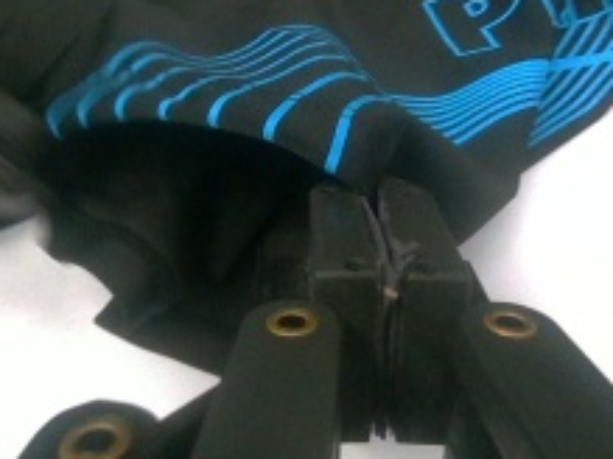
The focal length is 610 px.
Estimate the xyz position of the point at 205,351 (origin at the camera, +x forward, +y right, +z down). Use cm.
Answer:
(17.8, -2.9, 3.5)

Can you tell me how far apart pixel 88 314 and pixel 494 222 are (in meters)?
0.13

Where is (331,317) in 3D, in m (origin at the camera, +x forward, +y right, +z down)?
(0.074, 0.003, 0.011)

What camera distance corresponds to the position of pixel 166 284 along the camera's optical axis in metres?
0.17

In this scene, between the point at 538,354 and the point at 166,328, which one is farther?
the point at 166,328

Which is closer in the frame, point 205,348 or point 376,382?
point 376,382

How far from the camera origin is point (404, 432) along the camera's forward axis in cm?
8.2

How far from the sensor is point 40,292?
199 mm

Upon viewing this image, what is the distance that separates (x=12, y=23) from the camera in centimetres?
23.8

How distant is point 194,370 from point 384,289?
11.5cm

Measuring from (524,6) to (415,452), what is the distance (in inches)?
6.12

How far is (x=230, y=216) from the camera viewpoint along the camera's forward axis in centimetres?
17.3

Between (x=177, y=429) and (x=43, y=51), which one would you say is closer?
(x=177, y=429)

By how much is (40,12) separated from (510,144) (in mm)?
189

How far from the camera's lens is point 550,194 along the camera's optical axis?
20.4 centimetres

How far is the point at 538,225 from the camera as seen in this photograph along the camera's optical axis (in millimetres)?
198

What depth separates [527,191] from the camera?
20.5 cm
